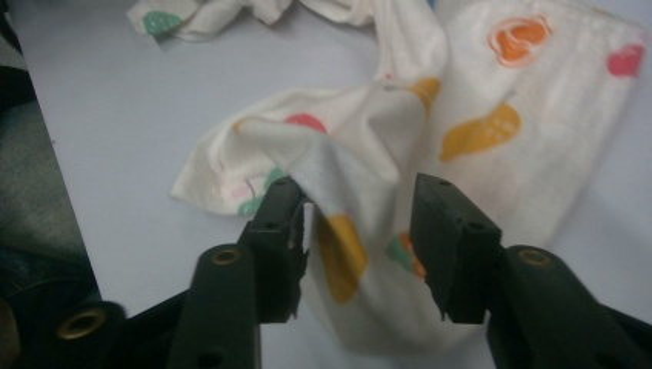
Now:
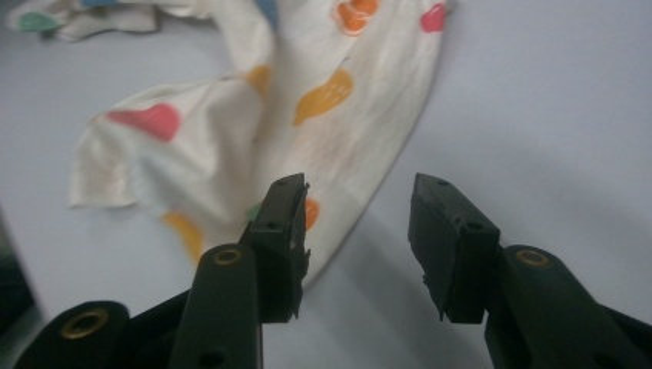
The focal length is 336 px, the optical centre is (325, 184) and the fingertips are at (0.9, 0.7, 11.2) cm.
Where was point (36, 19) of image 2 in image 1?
[159, 18]
